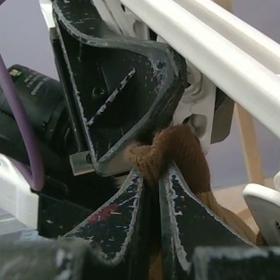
Straight-line distance, the brown sock near (169, 156) to the spot at (40, 188)?
Answer: Looks like 0.197 metres.
Estimate depth: the brown sock near (169, 156).
Answer: Looks like 0.134 metres.
How far is the spot at (211, 53) located from the spot at (28, 3)?
Answer: roughly 0.578 metres
Where along the depth axis is the spot at (28, 3), counting from the camera?
Answer: 0.614 metres from the camera.
Say whether the spot at (182, 10) is located less than 0.2 metres from the camera that shot this.
Answer: Yep
For this image, determine the depth of the spot at (27, 14).
Answer: That's 0.625 metres.
Which one is farther, camera-wise: the spot at (40, 188) or the spot at (115, 47)?
Answer: The spot at (40, 188).
